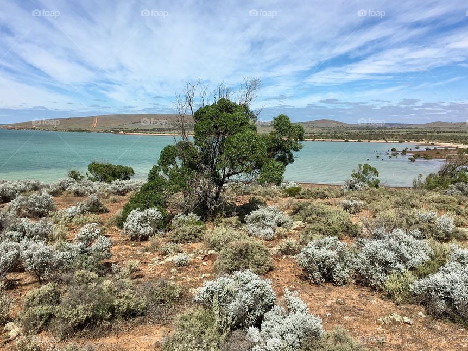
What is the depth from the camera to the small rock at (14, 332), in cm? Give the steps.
Edges: (11, 322), (11, 340)
Real span parallel to the image plane ~ 26.3 cm
Span in pixels = 340 - 322 = 18 px
Focal length ~ 280 px
Depth = focal length * real span / span in pixels = 280 * 26.3 / 18 = 409.1 cm
